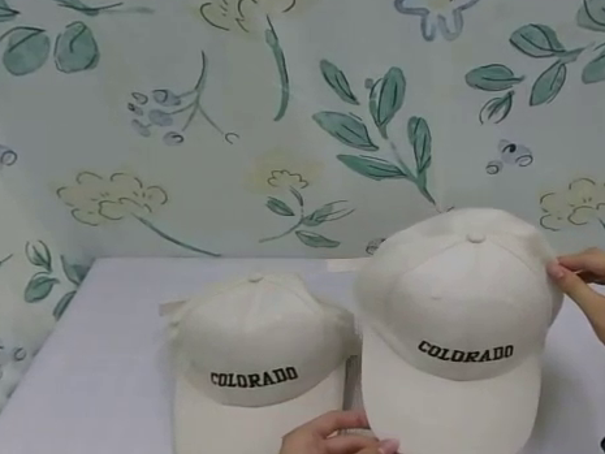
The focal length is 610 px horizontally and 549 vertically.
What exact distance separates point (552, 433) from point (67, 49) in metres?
0.657

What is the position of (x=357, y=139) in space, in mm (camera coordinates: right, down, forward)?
(64, -110, 689)

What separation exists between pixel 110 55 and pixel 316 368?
0.401 metres

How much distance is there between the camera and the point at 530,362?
1.749 ft

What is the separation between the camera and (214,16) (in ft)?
1.963

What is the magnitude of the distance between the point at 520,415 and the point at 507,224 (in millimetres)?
191

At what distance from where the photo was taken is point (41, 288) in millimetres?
778

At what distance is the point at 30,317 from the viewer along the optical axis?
0.763 m

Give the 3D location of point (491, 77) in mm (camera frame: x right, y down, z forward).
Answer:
(199, -174, 617)

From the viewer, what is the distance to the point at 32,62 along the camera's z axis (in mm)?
670

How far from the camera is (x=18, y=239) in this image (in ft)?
2.428

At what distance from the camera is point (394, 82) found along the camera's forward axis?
0.636m

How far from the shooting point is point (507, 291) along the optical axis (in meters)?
0.491

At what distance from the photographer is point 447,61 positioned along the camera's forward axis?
2.001ft

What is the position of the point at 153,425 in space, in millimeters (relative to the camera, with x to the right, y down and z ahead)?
(-152, 232, 679)
